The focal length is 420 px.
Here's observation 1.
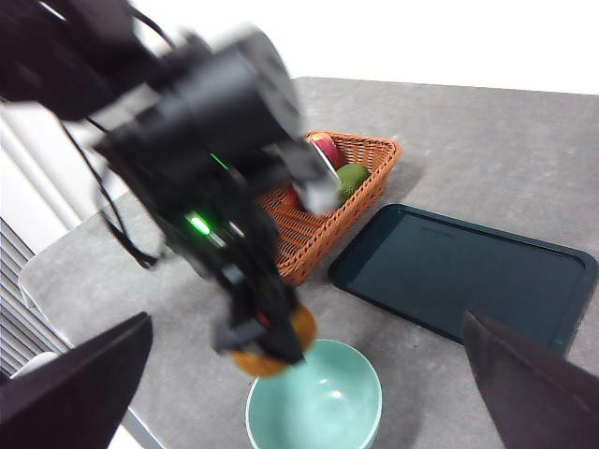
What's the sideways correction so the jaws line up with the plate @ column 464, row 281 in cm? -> 17.9 centimetres right
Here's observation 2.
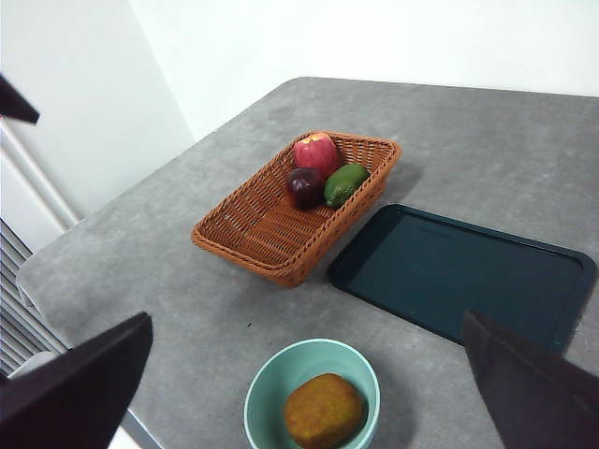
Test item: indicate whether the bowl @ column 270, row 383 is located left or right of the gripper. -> Left
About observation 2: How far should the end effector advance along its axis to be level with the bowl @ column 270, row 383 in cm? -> 22.2 centimetres
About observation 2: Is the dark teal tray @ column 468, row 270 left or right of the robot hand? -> Right
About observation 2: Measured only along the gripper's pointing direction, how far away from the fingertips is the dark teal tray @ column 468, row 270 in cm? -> 33.3 centimetres
